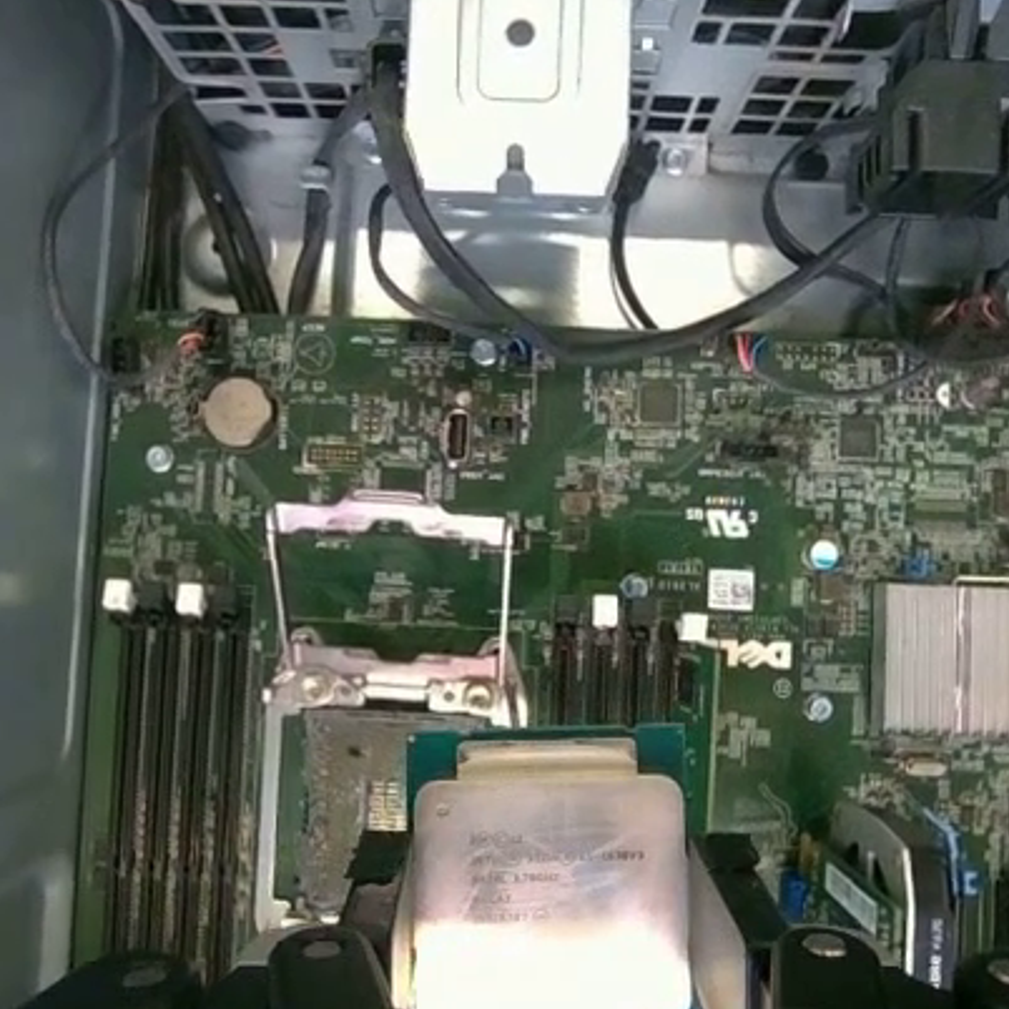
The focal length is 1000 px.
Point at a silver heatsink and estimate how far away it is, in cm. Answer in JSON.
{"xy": [957, 668], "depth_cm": 27.5}
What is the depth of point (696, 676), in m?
0.279
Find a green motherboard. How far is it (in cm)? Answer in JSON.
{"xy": [739, 548], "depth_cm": 28.8}
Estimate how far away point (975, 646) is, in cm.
27.5
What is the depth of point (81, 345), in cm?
26.5
